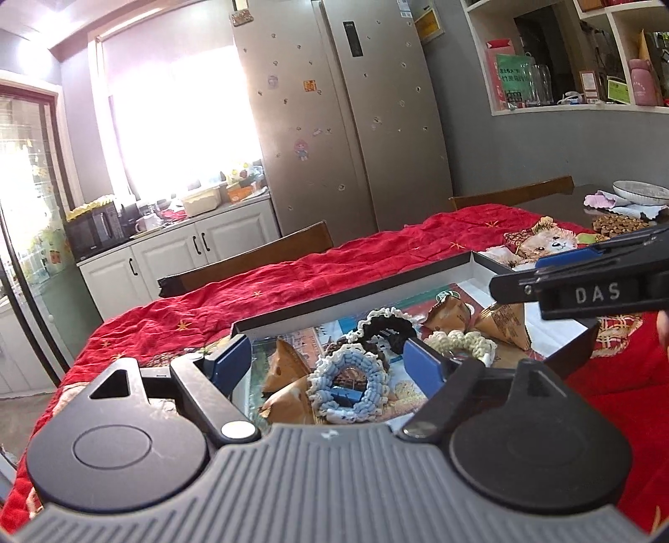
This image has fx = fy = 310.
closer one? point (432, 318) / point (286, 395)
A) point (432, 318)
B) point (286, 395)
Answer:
B
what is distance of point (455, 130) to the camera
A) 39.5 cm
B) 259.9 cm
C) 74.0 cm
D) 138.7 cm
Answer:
D
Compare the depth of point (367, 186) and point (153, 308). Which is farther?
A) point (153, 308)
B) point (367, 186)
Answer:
B
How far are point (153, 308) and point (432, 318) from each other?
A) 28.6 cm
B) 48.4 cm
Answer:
B
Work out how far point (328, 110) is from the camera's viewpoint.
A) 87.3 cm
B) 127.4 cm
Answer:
B
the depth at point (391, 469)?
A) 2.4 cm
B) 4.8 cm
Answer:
B
